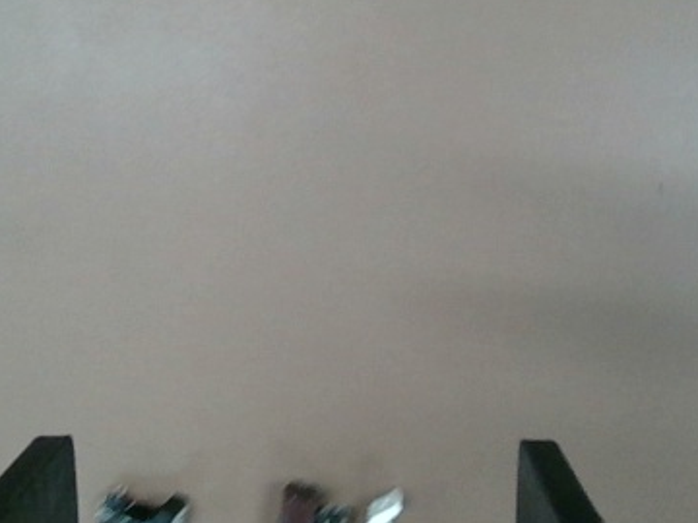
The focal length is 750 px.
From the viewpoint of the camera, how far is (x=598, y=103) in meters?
0.539

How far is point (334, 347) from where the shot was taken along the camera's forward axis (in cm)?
57.9

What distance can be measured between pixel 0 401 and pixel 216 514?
0.624 feet

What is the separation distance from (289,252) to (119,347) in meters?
0.152

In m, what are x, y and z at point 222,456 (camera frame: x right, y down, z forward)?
(-0.099, 0.151, 0.598)

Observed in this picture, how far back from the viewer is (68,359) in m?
0.586

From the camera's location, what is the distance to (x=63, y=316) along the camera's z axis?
0.579 metres

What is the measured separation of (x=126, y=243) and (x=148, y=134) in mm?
84

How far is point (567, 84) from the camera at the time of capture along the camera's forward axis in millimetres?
537

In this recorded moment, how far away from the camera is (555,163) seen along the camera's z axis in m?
0.548

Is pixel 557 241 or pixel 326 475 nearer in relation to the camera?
pixel 557 241

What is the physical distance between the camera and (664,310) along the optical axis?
56.8cm

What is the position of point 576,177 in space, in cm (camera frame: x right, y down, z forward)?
(16.7, -6.2, 55.0)

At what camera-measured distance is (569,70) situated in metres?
0.535

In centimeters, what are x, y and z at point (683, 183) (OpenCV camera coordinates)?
(24.6, -5.8, 54.9)

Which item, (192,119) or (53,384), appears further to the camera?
(53,384)

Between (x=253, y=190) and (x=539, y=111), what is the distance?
21.9 cm

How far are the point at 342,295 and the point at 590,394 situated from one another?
0.204m

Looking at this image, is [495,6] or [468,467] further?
[468,467]

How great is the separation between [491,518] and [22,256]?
0.415m

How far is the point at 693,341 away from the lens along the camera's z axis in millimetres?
573
